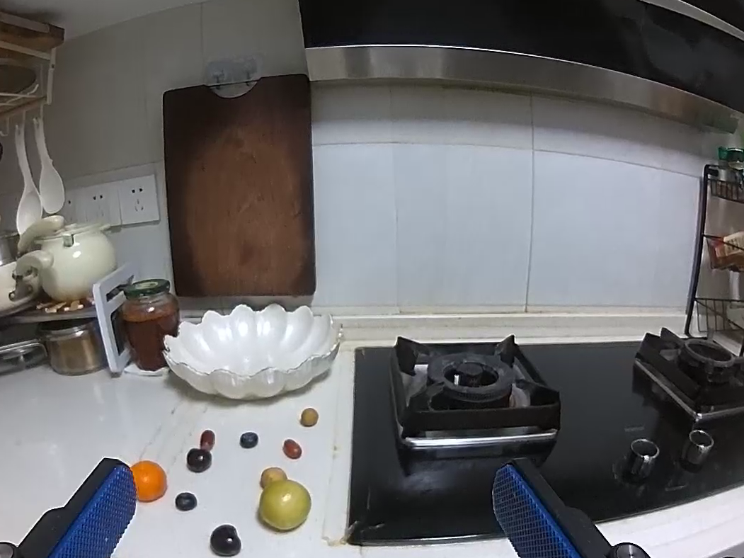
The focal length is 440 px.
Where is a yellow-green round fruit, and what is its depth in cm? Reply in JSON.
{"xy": [287, 503], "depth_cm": 37.0}
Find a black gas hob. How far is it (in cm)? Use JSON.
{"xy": [621, 455], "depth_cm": 41.5}
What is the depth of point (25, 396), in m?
0.64
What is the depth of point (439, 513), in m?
0.38
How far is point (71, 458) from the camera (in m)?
0.49
